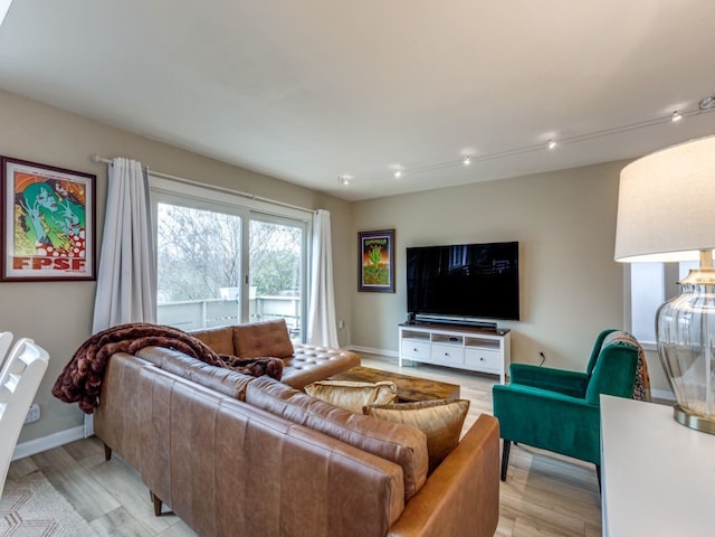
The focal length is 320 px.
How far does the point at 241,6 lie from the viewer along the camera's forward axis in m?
1.48

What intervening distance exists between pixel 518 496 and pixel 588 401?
2.27 feet

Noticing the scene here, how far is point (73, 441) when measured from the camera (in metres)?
2.42

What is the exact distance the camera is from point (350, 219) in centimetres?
536

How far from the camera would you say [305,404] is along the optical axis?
1166mm

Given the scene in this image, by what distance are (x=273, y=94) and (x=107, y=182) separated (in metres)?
1.61

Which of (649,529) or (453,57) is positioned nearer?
(649,529)

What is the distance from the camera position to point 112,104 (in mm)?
2346

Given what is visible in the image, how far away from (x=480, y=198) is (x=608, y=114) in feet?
5.95

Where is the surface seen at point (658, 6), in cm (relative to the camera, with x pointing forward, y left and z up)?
(147, -136, 119)

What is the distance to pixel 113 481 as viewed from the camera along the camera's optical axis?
1942mm

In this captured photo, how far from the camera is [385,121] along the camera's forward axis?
259 cm

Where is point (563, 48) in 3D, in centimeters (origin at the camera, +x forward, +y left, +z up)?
(174, -111, 118)

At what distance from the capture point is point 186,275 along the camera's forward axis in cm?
321

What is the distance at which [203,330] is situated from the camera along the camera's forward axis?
2.83 meters

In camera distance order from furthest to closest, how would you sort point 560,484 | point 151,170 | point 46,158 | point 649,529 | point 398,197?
point 398,197, point 151,170, point 46,158, point 560,484, point 649,529

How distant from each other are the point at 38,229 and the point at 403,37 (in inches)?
108

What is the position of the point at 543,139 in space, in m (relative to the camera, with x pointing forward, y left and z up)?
(2.91, -1.67, 1.16)

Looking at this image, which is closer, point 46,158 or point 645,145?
point 46,158

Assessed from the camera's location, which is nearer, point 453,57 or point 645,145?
point 453,57

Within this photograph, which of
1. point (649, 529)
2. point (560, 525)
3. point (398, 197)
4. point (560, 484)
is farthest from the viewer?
point (398, 197)

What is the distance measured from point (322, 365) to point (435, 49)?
8.08 feet

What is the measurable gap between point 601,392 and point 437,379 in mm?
2245
